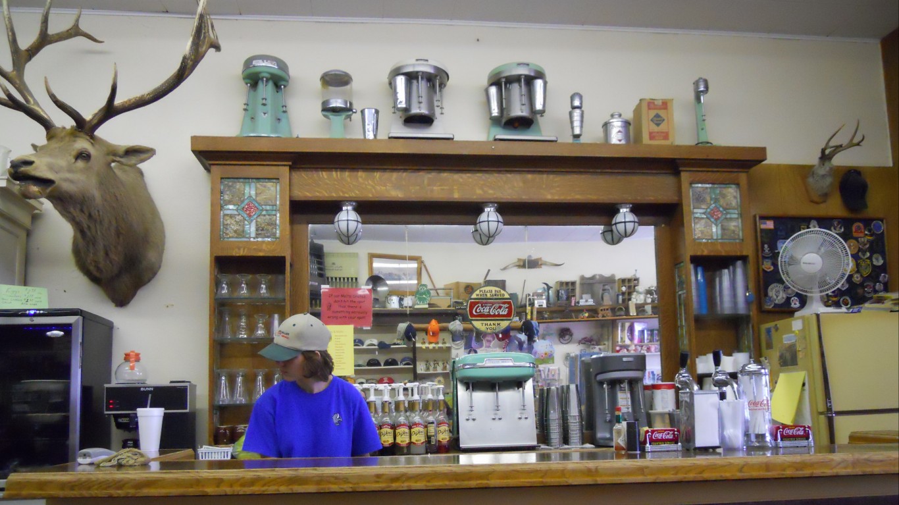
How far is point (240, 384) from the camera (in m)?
4.145
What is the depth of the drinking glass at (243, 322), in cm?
423.4
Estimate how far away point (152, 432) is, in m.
3.551
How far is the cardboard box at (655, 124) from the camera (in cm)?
462.9
